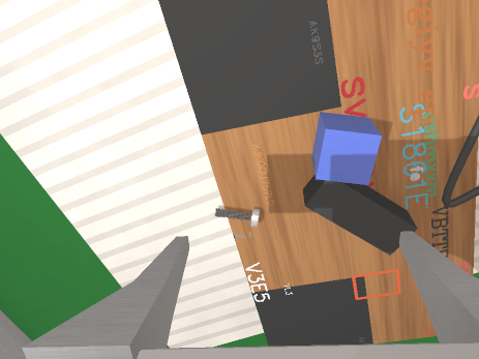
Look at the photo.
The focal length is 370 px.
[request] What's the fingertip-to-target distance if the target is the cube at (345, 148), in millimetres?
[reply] 95 mm
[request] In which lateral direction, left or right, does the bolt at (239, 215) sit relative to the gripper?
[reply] left
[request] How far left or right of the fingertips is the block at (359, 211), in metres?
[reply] right 0.058 m
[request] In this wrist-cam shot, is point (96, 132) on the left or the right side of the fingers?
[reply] left
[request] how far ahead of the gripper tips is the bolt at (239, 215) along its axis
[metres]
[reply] 0.117 m
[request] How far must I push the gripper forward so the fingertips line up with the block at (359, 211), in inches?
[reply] 3.8 in
